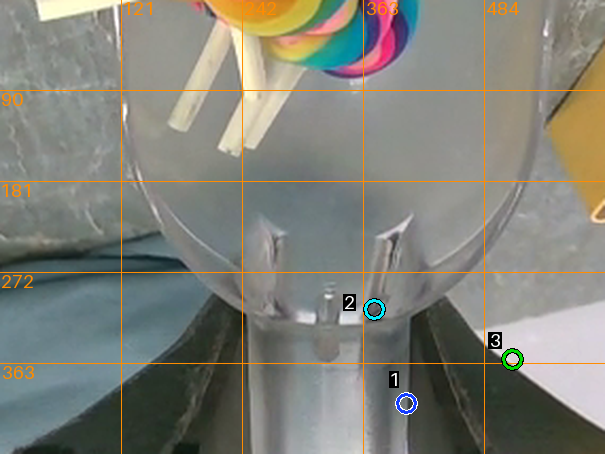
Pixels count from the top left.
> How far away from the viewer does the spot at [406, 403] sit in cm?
12.4
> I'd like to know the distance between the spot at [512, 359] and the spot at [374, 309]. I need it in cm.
56.8
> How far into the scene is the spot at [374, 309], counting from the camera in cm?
11.6
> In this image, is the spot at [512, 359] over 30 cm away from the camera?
Yes.
